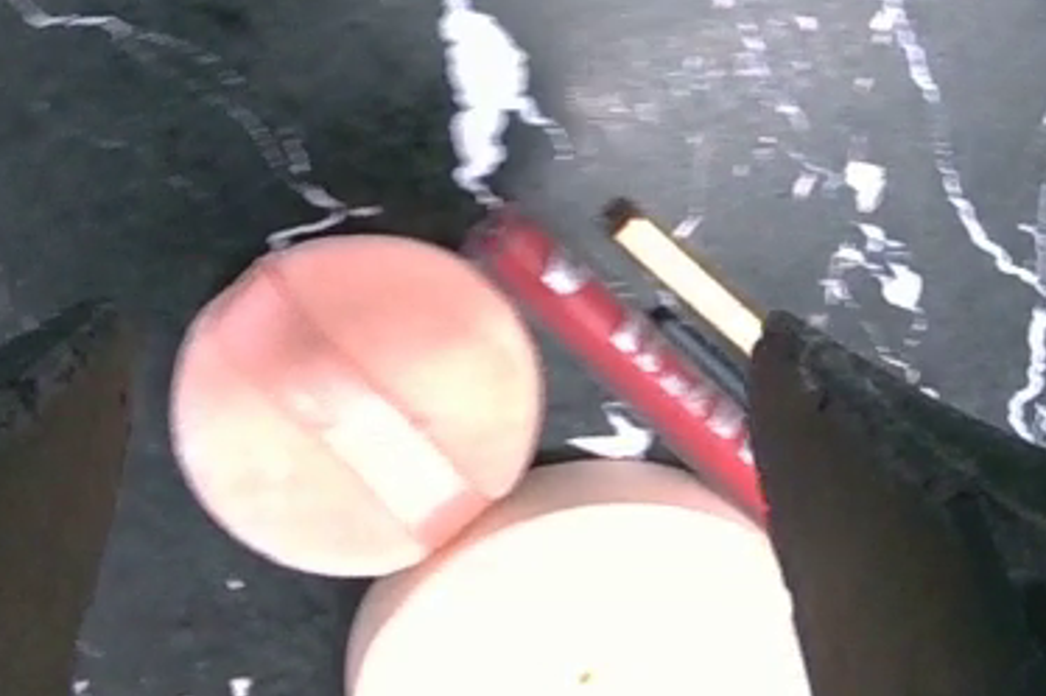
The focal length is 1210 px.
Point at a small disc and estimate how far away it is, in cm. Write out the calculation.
Pixel: (356, 398)
Endpoints: (212, 519), (494, 284)
Size in the image = √((494 − 212)² + (519 − 284)²) = 367 px
Actual size ≈ 5.9 cm
Depth = focal length × actual size ÷ size in the image = 1210 × 5.9 ÷ 367 = 19.5 cm
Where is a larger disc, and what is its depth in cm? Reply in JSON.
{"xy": [583, 663], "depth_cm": 21.3}
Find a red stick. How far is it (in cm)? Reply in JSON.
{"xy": [622, 353], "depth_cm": 19.6}
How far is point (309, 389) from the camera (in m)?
0.19
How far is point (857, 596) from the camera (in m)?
0.11
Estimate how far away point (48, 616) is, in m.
0.12
